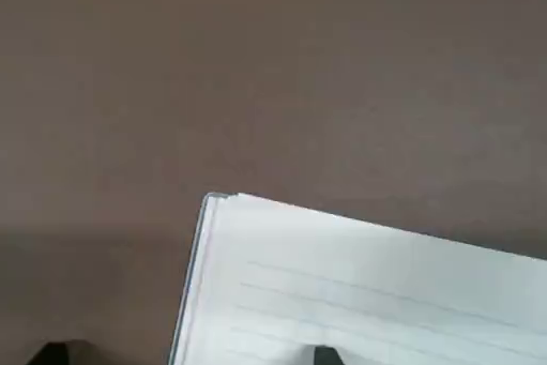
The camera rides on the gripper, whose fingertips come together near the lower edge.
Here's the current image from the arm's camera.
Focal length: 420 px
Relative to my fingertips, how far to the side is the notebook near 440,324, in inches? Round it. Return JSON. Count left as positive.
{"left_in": -3}
